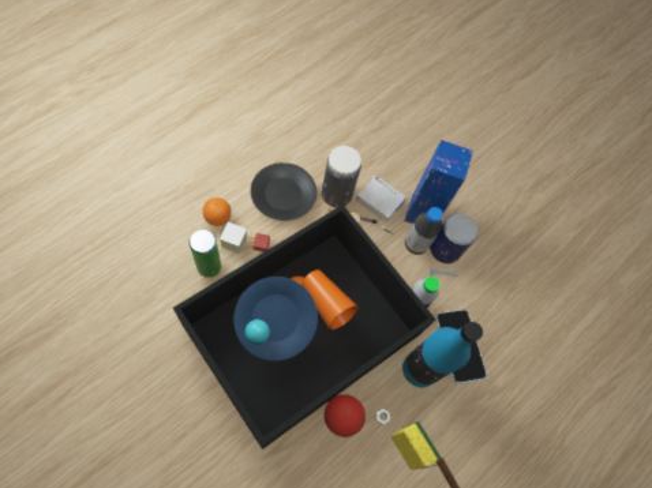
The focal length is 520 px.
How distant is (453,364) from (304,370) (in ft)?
1.022

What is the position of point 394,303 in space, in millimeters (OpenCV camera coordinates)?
(144, 126, 1107)

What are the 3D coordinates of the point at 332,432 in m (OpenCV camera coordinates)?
(0.011, 0.371, 1.012)

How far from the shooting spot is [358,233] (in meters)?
1.079

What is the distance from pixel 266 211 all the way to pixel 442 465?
0.668 m

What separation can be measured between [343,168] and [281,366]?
0.425 meters

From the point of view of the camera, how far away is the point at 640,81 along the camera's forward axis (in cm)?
148.8

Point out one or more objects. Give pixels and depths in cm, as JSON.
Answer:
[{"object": "sponge", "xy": [415, 446], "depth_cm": 80.9}, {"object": "ball", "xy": [257, 331], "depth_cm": 95.4}, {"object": "bottle", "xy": [424, 231], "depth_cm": 110.0}]

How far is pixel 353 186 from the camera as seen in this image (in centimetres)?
115.5

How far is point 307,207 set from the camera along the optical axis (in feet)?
3.935

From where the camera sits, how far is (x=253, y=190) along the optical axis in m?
1.203

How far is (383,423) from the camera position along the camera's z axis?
101.8cm

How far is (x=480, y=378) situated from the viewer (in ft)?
3.552

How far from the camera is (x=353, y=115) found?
1.341 meters
